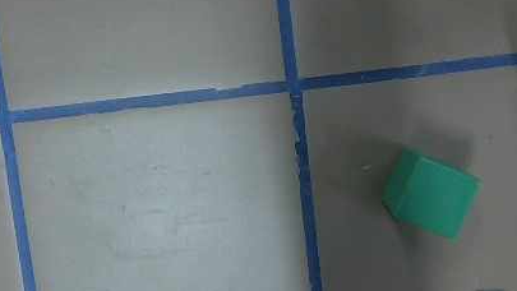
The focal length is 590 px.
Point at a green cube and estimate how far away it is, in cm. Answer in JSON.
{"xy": [430, 194], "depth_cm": 43.8}
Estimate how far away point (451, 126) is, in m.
0.48
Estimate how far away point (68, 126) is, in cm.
48.9
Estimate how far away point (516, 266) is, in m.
0.49
